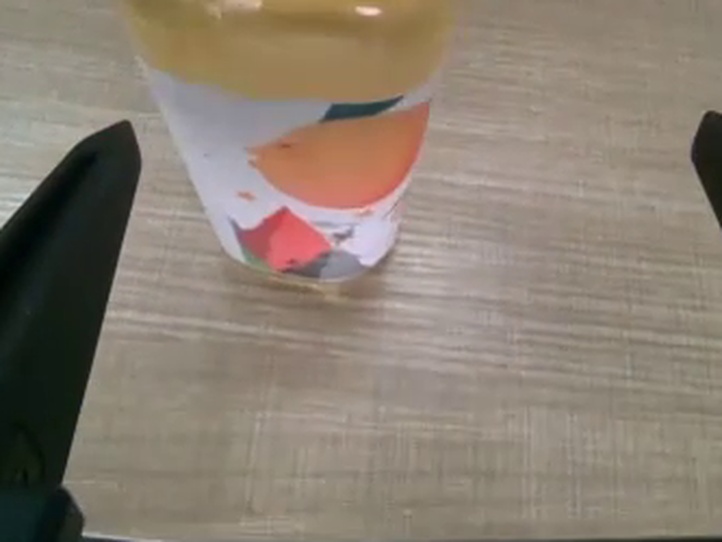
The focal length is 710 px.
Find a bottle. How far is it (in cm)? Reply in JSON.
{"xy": [295, 29], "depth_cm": 12.0}
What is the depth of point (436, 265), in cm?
26.1
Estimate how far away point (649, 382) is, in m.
0.248
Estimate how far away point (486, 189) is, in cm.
27.4
